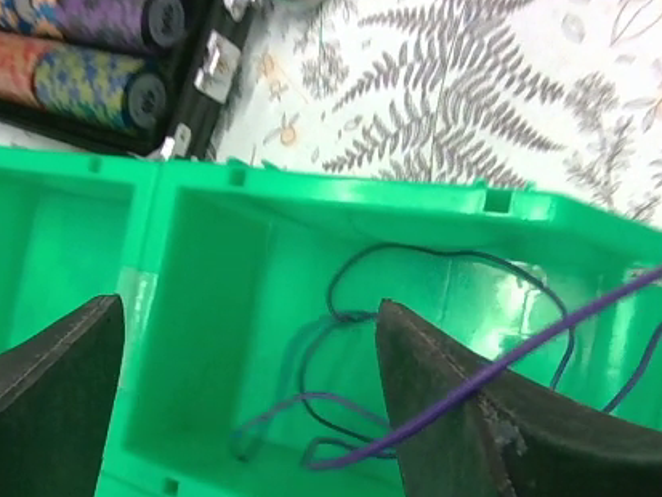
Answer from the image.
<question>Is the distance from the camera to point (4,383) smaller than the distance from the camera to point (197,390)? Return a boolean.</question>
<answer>true</answer>
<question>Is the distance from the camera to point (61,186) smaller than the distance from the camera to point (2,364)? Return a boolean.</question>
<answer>false</answer>
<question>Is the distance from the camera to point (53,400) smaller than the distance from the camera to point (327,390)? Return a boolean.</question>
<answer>true</answer>
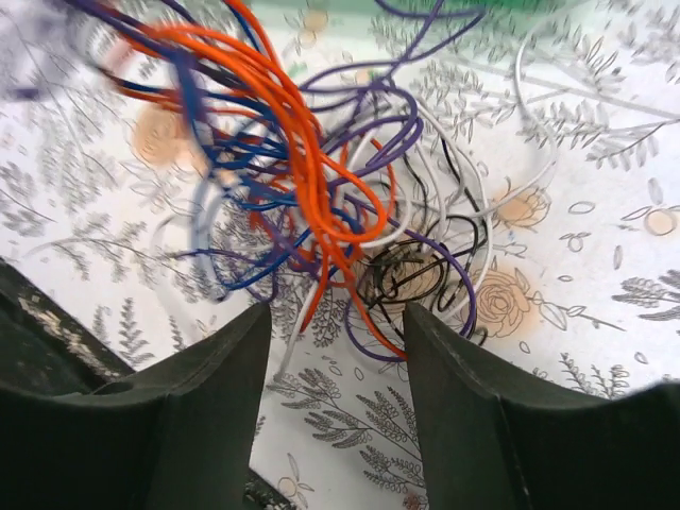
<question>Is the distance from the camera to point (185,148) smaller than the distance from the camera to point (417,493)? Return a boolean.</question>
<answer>false</answer>
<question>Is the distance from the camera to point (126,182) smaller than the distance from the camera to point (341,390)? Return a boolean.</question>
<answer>false</answer>
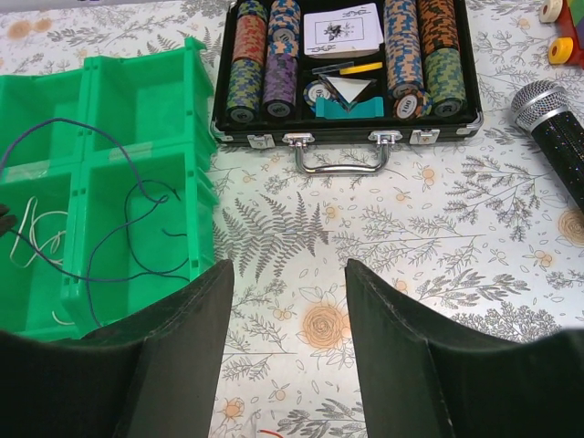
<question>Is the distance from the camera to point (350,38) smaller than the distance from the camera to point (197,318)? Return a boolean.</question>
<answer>false</answer>
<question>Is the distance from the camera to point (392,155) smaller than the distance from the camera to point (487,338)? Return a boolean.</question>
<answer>false</answer>
